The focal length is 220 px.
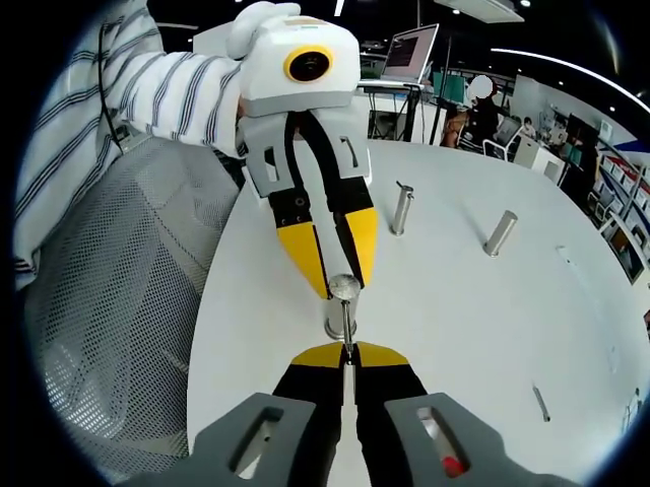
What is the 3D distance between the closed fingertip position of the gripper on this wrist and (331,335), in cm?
4.5

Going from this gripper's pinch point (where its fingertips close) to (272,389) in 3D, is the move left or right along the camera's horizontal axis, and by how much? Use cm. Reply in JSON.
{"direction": "left", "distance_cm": 5.5}

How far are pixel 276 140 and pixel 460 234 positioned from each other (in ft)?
0.853

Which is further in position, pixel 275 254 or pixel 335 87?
pixel 275 254

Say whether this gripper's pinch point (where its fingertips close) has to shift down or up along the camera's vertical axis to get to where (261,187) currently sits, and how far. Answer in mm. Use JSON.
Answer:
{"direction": "up", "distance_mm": 98}

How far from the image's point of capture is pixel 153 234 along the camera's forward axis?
0.184 meters

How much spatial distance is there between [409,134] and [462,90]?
1148mm

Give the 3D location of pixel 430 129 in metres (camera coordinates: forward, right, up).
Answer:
(1.689, 0.863, 1.132)

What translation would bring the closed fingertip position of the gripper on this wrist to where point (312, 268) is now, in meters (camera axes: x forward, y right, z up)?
(-0.004, -0.019, 0.051)

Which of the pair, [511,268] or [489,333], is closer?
[489,333]

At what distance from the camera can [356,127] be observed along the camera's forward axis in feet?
0.452

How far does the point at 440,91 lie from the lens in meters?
1.315

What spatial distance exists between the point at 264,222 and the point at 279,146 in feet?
0.537

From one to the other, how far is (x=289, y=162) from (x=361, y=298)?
13.4 centimetres

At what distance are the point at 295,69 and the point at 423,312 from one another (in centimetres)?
21.5

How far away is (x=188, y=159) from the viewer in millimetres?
248

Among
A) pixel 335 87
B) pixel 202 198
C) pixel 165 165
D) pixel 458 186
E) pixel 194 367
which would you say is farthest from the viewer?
pixel 458 186

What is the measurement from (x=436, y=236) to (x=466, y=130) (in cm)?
220.3

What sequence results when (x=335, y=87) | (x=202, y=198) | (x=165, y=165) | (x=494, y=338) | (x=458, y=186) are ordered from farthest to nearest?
(x=458, y=186)
(x=202, y=198)
(x=165, y=165)
(x=494, y=338)
(x=335, y=87)

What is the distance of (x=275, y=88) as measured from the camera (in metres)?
0.097

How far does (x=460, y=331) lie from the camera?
170 millimetres

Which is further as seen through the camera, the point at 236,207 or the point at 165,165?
the point at 236,207

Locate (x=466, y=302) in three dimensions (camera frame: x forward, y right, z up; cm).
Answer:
(19.2, 13.3, -5.7)

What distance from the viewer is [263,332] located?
0.551 ft

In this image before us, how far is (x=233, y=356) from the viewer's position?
0.149 metres

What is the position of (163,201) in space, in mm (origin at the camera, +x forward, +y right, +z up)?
(205, -228, 61)

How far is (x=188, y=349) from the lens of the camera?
173 millimetres
